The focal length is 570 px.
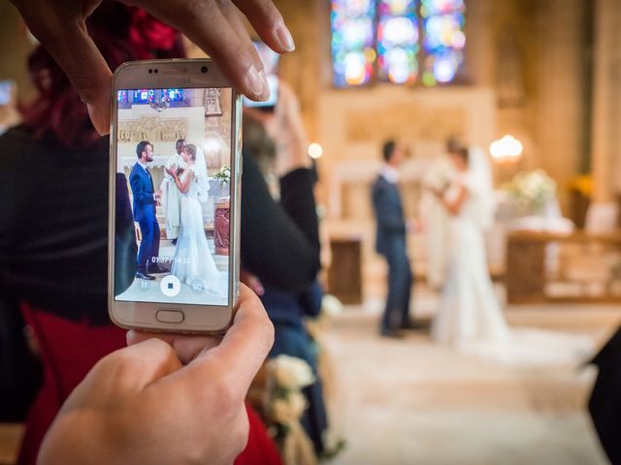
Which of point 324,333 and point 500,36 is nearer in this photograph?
point 324,333

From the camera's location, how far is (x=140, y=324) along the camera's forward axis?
415 millimetres

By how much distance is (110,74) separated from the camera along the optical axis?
0.44 meters

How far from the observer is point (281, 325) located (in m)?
1.12

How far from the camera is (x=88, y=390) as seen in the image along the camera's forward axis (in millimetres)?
331

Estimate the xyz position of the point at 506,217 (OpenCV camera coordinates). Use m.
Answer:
(2.57, -0.20, 7.53)

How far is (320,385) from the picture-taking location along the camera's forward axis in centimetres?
205

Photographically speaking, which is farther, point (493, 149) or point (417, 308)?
point (493, 149)

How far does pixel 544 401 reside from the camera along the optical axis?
128 inches

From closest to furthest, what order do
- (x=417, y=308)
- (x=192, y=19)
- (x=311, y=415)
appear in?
(x=192, y=19) < (x=311, y=415) < (x=417, y=308)

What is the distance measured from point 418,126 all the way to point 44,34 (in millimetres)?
9836

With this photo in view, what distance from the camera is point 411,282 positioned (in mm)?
4973

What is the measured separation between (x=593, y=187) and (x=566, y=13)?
312cm

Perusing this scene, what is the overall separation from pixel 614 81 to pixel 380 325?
6429 millimetres

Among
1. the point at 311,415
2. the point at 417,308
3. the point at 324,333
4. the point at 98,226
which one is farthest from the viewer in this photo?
the point at 417,308

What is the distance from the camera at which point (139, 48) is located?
1.69ft

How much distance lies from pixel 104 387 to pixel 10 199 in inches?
14.6

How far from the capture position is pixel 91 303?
1.94 ft

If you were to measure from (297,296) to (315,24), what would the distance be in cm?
965

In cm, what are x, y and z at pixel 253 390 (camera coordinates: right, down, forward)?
(-13, 37, 133)

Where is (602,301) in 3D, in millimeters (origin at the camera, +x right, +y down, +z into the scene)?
(2875, 684, 5648)

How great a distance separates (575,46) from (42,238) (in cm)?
1097

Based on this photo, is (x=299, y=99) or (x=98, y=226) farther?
(x=299, y=99)
